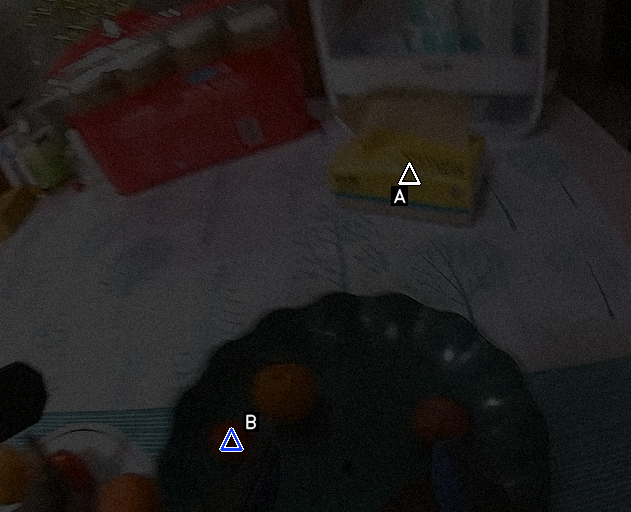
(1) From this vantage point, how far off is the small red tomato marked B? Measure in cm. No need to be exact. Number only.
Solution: 23
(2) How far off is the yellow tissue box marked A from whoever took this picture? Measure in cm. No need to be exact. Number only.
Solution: 35
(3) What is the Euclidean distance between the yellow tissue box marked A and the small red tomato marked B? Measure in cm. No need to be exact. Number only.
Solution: 25
